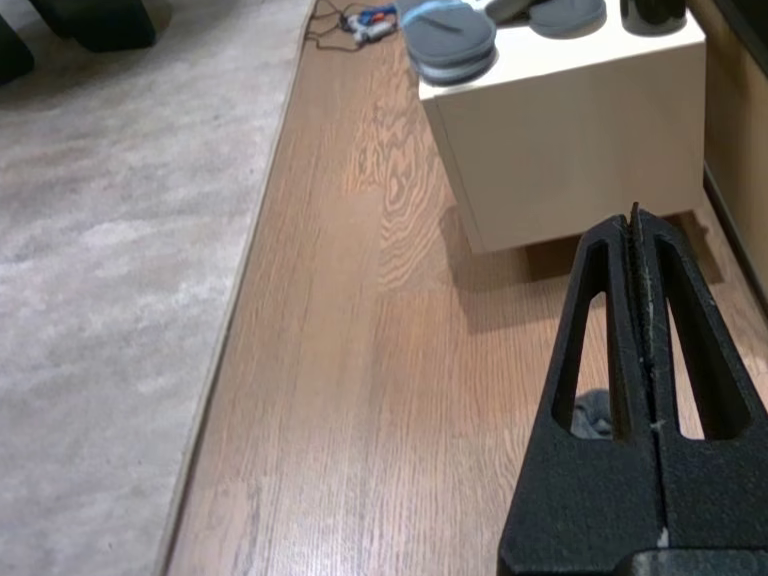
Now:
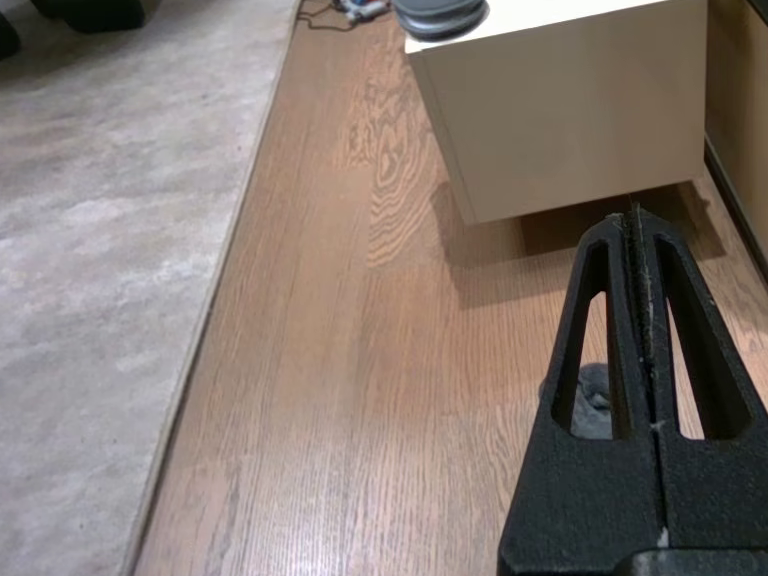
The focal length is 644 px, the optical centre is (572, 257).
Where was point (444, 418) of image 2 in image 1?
[455, 441]
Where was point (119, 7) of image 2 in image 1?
[130, 26]
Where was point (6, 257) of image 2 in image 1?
[28, 279]
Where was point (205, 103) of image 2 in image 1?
[217, 124]
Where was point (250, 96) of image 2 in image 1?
[261, 118]
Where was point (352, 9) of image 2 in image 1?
[359, 30]
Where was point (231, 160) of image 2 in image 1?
[244, 183]
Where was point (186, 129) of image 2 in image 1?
[199, 151]
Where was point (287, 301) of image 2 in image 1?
[301, 325]
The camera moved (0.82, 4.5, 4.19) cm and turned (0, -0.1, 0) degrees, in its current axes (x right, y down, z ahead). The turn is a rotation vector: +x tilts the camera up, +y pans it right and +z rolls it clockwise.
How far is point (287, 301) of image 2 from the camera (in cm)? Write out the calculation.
Match in image 1: (301, 325)
Lens distortion: small
With the camera's turn undone = (301, 325) rotated by (0, 0.1, 0) degrees = (302, 325)
Disparity in y = 325 - 301 = 24 px
Pixels from centre = 325 - 257 = 68 px
Depth = (focal length * move down - pixels from centre * move ahead) / disparity = (644 * 4.5 - 68 * 4.19) / 24 = (2898 - 284.92) / 24 = 2613.08 / 24 = 108.9 cm
